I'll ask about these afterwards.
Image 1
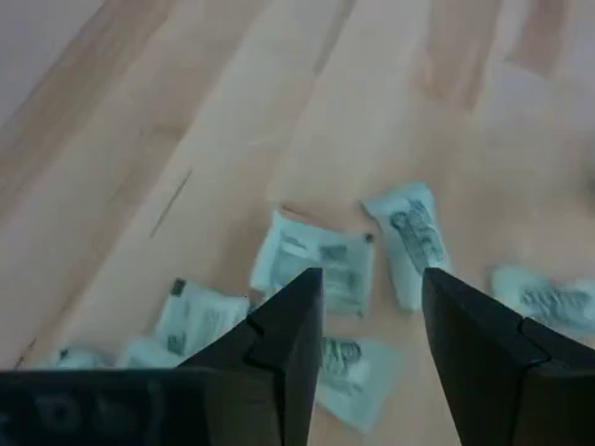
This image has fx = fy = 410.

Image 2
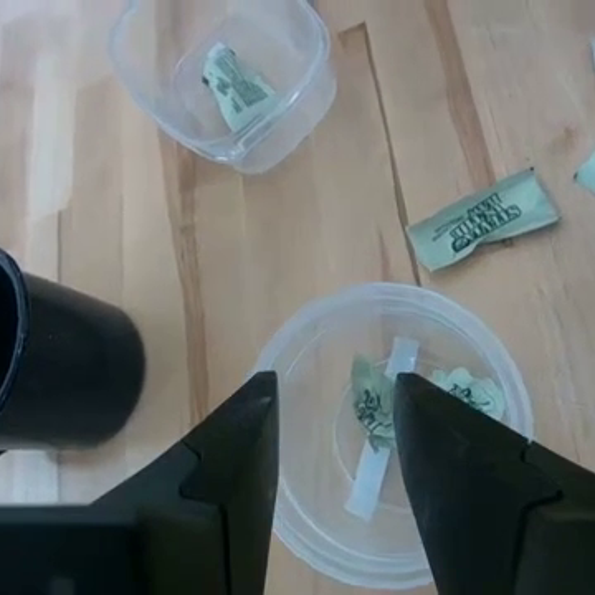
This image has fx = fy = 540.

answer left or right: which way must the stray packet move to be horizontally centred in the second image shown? Left
